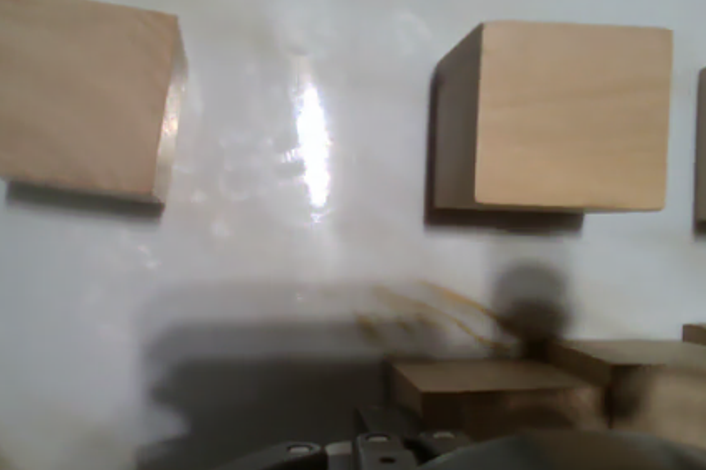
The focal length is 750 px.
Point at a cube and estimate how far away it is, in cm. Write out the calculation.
Position in the image: (552, 88)
Endpoints: (551, 210), (554, 24)
Apparent span = √((554 - 551)² + (210 - 24)²) = 186 px
True span ≈ 4.8 cm
Distance from the camera = focal length · true span / apparent span = 750 · 4.8 / 186 = 19.4 cm
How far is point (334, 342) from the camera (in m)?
0.246
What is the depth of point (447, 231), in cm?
24.6
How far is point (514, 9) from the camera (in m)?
0.245
